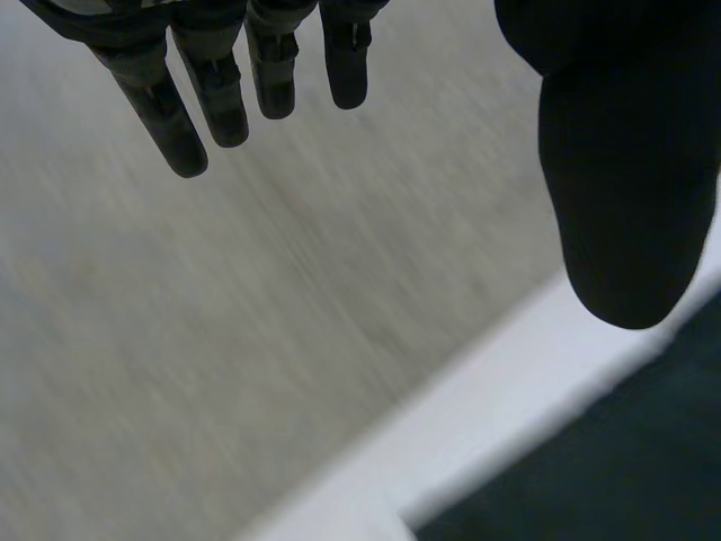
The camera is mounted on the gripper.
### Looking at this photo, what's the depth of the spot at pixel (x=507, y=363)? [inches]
The spot at pixel (x=507, y=363) appears at a camera distance of 23 inches.

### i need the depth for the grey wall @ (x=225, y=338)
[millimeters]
In camera coordinates, the grey wall @ (x=225, y=338) has a depth of 614 millimeters.

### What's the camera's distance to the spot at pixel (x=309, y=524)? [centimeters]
The spot at pixel (x=309, y=524) is at a depth of 54 centimeters.

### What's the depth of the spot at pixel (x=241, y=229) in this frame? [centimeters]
The distance between the lens and the spot at pixel (x=241, y=229) is 64 centimeters.

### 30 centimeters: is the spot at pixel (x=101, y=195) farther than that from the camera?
Yes

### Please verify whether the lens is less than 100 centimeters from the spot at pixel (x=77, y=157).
Yes

